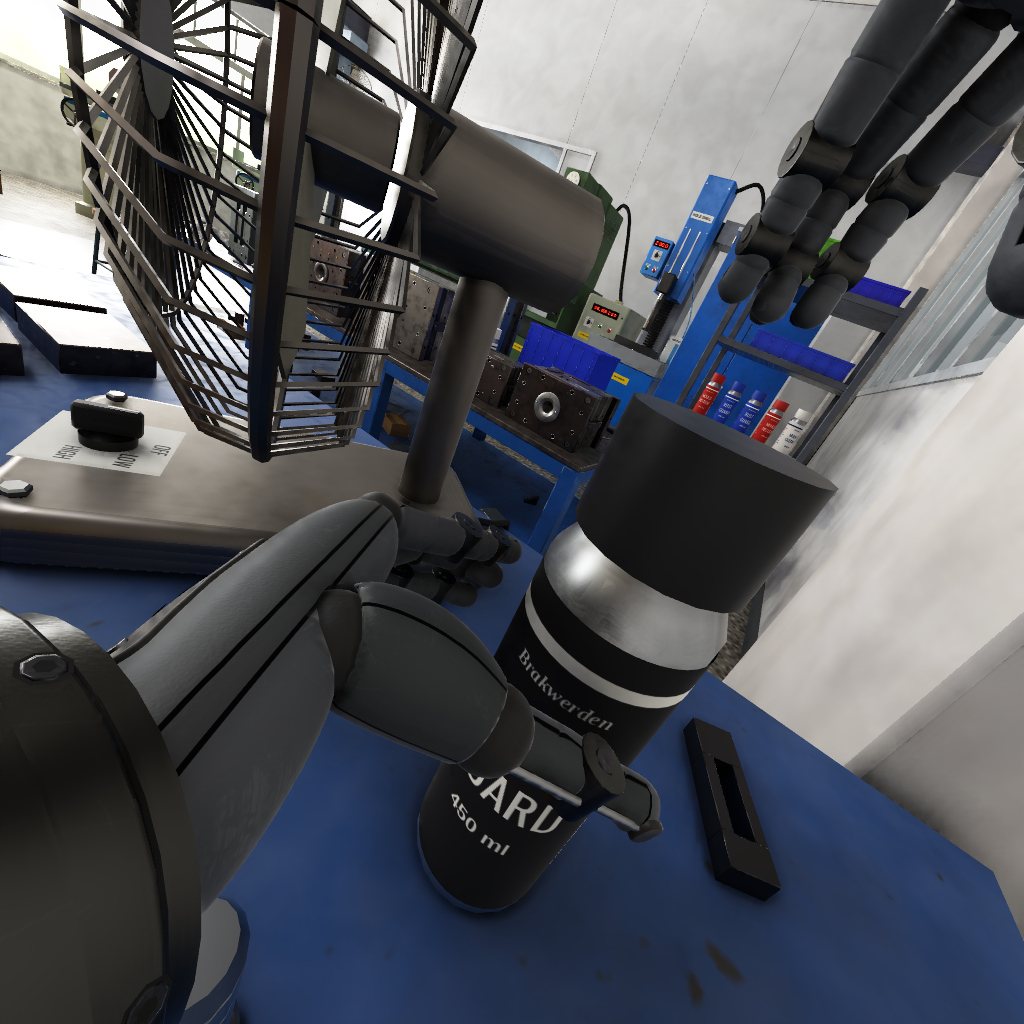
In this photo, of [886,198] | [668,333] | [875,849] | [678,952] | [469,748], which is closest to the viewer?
[469,748]

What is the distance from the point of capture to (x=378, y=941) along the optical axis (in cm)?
17.3

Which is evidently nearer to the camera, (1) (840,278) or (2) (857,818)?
(1) (840,278)

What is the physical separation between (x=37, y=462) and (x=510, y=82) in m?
7.278

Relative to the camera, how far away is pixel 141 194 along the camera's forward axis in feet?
0.741

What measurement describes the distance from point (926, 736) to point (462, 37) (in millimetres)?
534

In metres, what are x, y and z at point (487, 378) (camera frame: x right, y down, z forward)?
(-0.091, -0.494, 1.621)

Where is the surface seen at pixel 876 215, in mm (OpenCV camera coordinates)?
(111, -90, 133)

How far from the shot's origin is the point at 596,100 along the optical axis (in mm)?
4890

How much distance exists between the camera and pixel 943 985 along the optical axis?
0.241 metres

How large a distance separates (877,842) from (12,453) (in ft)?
2.072

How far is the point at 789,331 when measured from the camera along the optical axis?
95.81 inches

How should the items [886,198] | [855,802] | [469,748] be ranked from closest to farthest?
1. [469,748]
2. [886,198]
3. [855,802]

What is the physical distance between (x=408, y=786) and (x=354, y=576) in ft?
0.628

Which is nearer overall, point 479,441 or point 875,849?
point 875,849

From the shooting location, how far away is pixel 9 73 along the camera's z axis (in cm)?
454.7

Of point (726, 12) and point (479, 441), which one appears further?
point (726, 12)

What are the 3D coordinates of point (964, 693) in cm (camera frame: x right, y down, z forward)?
(35.3, 14.2, 34.2)

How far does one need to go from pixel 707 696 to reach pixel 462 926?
0.272 metres

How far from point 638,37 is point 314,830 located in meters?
6.857

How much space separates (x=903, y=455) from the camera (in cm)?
153.0

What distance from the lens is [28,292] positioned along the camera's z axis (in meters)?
0.499

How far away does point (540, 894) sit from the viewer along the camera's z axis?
0.678ft
